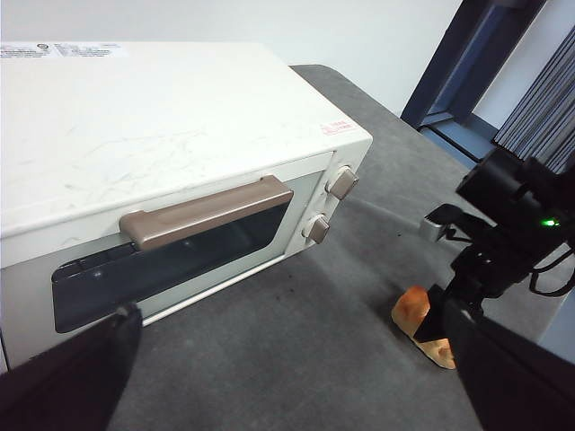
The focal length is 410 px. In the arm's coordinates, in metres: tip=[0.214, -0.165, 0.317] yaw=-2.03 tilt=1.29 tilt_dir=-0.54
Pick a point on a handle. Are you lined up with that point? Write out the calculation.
Handle: at (153, 229)
Where the gripper would land if lowered straight down: below the image
Offset right in the image ≈ -0.070 m
Offset up in the image ≈ 0.124 m
Image right, in the arm's axes = (cos(yaw), sin(yaw)) = (cos(-2.03), sin(-2.03)) = (-0.443, -0.896)
Image up, in the arm's axes = (-sin(yaw), cos(yaw)) = (0.896, -0.443)
Move = offset right · image right + offset up · image up = -0.070 · (-0.443, -0.896) + 0.124 · (0.896, -0.443) = (0.142, 0.008) m
Target = tip + move = (0.214, -0.165) + (0.142, 0.008) = (0.356, -0.157) m
Distance to move = √(0.142² + 0.008²) = 0.142 m
Lined up (within 0.02 m)? 0.142 ≥ 0.02, so no
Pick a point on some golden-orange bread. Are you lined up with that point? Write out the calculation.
Golden-orange bread: at (410, 310)
Where the gripper would land if lowered straight down: below the image
Offset right in the image ≈ 0.221 m
Offset up in the image ≈ 0.254 m
Image right, in the arm's axes = (cos(yaw), sin(yaw)) = (cos(-2.03), sin(-2.03)) = (-0.443, -0.896)
Image up, in the arm's axes = (-sin(yaw), cos(yaw)) = (0.896, -0.443)
Move = offset right · image right + offset up · image up = 0.221 · (-0.443, -0.896) + 0.254 · (0.896, -0.443) = (0.130, -0.311) m
Target = tip + move = (0.214, -0.165) + (0.130, -0.311) = (0.344, -0.476) m
Distance to move = √(0.130² + (-0.311)²) = 0.337 m
Lined up (within 0.02 m)? 0.337 ≥ 0.02, so no
